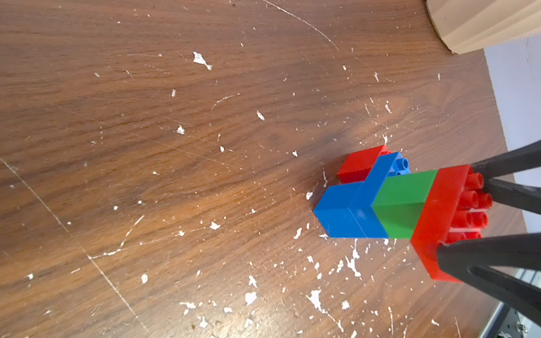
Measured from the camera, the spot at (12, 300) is 5.6 inches away.
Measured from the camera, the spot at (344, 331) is 11.3 inches away.
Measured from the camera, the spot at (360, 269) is 12.3 inches away.
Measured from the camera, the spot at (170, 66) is 8.3 inches away.
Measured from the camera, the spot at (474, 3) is 16.7 inches away.
